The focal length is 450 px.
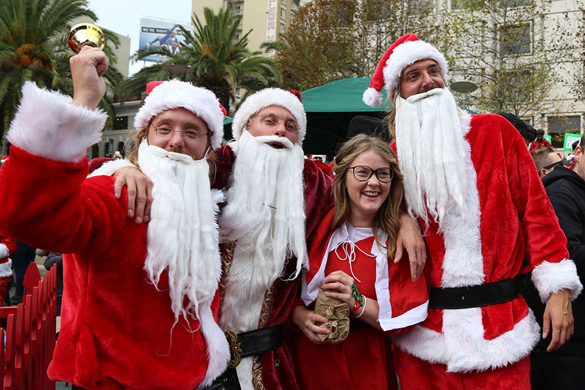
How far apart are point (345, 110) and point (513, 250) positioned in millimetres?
4255

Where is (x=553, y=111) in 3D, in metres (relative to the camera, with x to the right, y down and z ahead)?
(10.90, -3.49, 18.98)

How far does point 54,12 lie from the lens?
18.5m

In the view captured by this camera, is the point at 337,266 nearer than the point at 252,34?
Yes

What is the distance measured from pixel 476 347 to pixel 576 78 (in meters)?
17.5

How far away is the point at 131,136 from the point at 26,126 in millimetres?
1163

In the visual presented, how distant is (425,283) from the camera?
7.71ft

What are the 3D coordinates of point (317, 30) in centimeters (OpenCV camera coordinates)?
(109, -715, 1972)

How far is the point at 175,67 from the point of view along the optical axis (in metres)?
13.8

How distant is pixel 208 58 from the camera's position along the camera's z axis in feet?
64.5

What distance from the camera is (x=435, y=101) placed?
96.0 inches

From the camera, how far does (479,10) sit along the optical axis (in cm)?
1631

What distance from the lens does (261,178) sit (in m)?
2.38

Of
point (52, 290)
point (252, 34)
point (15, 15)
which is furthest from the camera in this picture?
point (252, 34)

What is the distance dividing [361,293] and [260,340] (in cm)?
58

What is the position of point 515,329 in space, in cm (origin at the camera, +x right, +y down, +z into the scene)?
(108, 65, 220)

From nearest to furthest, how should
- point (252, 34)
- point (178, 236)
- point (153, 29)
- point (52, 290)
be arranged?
point (178, 236) → point (52, 290) → point (252, 34) → point (153, 29)

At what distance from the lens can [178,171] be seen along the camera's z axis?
74.8 inches

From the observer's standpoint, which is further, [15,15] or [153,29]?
[153,29]

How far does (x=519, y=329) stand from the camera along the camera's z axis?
2.20 meters

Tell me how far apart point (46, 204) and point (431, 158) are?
1803 millimetres

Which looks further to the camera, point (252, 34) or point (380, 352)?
point (252, 34)

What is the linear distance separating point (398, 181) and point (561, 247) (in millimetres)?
850
